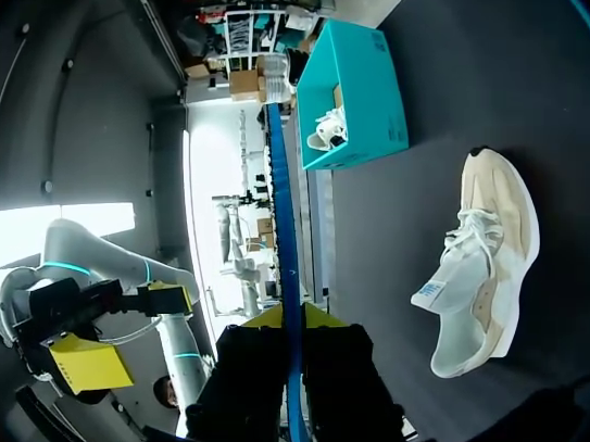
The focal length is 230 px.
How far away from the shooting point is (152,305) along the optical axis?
0.494 ft

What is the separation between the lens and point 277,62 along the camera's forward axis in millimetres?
2348

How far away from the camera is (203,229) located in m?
4.677

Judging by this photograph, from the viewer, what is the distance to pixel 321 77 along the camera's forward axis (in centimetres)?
61.1

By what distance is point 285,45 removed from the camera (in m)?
2.814

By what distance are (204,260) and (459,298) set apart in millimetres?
5148

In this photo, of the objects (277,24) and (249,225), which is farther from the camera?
(249,225)

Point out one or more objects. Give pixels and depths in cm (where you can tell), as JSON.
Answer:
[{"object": "insole", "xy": [287, 234]}, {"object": "shoe", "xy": [482, 263], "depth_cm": 16.2}]

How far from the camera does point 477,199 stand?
19.5 centimetres

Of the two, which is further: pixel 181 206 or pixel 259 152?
pixel 181 206

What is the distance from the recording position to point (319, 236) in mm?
1215

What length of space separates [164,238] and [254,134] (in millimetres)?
3029

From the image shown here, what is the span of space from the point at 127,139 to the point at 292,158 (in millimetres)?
3605

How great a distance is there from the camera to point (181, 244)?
4616 mm

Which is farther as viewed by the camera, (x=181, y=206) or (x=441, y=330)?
(x=181, y=206)

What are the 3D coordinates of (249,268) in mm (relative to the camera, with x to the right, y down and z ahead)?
(-367, 385, 1784)

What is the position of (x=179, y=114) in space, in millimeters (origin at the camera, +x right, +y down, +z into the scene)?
(-2599, -2398, 4275)

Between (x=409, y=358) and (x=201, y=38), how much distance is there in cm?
378.4
